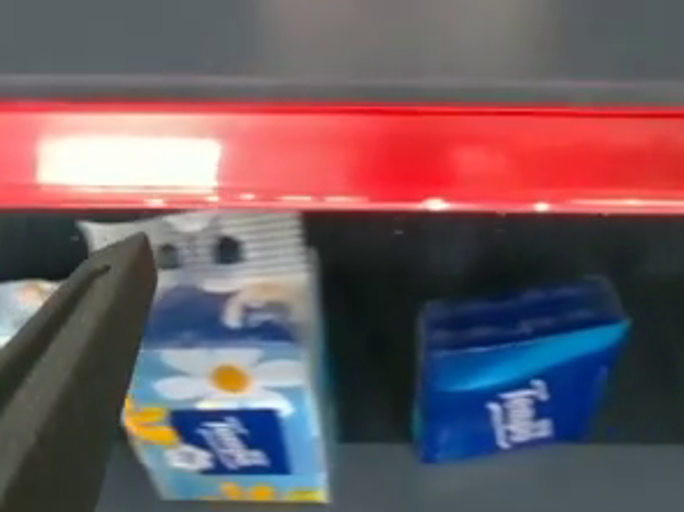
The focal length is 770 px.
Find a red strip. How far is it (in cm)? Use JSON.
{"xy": [386, 149], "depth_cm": 28.2}
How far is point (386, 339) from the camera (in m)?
0.726
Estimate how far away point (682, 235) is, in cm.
72.5
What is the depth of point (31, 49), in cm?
29.9
